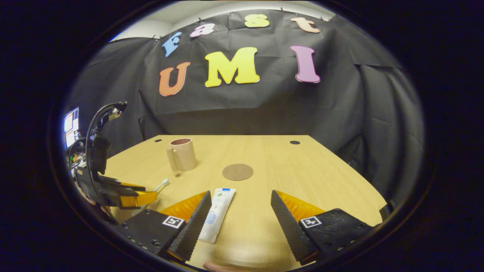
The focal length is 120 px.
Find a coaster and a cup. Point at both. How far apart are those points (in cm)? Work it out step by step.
Coaster: at (237, 172), depth: about 33.5 cm
Cup: at (180, 151), depth: about 31.9 cm
Gap across the image: about 17.9 cm
Depth gap = 33.5 - 31.9 = 1.6 cm
Total distance = sqrt(gap across the image^2 + depth gap^2) = sqrt(17.9^2 + 1.6^2) = 18.0 cm
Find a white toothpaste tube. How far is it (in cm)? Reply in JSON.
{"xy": [224, 193], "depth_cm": 22.2}
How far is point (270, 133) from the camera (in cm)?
69.5
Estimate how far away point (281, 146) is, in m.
0.52
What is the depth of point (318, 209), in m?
0.08
